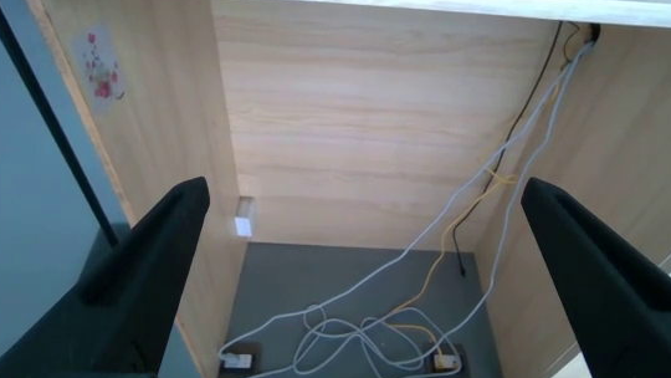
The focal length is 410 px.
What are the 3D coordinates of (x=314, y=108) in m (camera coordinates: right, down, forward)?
(-0.043, -0.164, 0.862)

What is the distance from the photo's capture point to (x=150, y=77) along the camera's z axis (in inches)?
19.87

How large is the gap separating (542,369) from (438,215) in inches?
17.14

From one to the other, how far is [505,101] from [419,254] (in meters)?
0.502

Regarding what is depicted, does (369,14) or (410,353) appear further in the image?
(410,353)

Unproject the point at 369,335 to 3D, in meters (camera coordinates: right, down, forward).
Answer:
(0.085, 0.365, 1.009)

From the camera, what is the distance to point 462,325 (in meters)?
1.036

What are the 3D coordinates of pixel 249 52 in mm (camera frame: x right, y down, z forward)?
(-161, -251, 777)

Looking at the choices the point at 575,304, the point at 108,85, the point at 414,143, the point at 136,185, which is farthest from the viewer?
the point at 414,143

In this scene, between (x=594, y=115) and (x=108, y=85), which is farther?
(x=594, y=115)

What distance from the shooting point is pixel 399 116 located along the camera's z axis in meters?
0.875

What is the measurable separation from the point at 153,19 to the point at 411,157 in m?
0.618

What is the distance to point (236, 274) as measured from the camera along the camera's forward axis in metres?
1.064

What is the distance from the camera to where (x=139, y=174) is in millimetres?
497

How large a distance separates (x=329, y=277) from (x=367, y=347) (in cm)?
21.0

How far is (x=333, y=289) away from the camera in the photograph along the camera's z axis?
3.565ft

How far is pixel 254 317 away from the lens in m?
1.022

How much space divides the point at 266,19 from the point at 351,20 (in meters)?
0.148

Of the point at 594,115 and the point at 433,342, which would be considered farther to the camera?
the point at 433,342

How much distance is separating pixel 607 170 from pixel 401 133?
1.292ft

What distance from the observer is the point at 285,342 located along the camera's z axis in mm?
985

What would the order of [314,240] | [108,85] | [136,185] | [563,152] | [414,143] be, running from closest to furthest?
[108,85] < [136,185] < [563,152] < [414,143] < [314,240]

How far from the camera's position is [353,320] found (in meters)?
1.033
